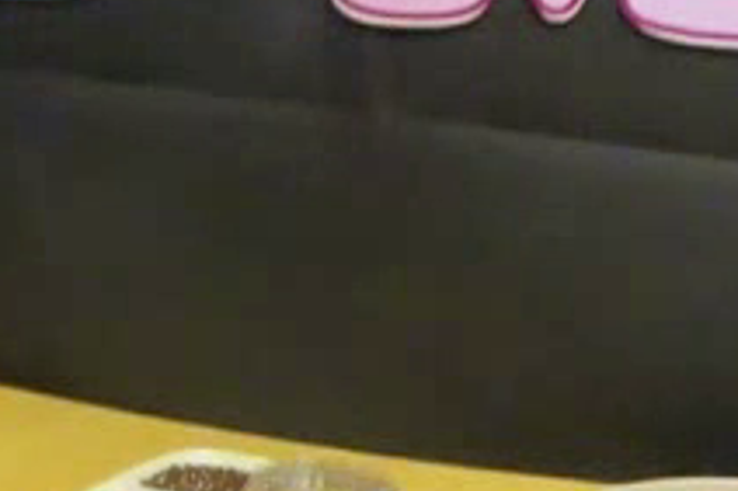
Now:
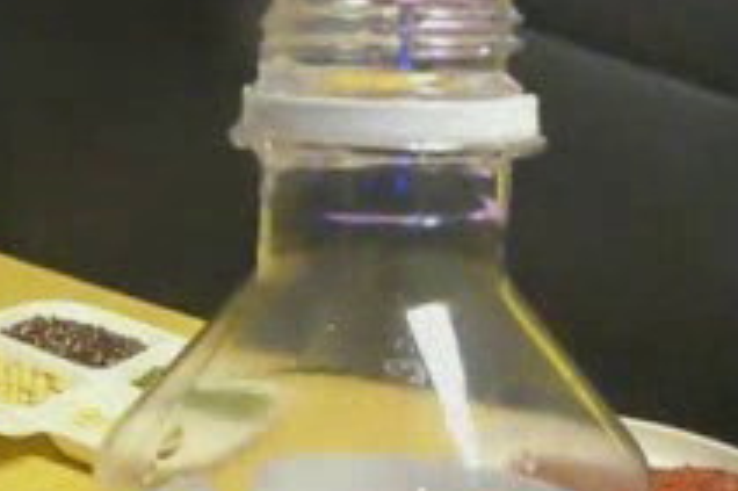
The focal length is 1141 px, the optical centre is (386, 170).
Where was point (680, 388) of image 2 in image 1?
out of view
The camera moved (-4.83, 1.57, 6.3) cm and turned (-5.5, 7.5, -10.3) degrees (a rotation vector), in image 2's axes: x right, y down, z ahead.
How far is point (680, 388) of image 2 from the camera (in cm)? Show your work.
In image 1: out of view, so can't triangulate
Depth by eye ~ 71.7 cm
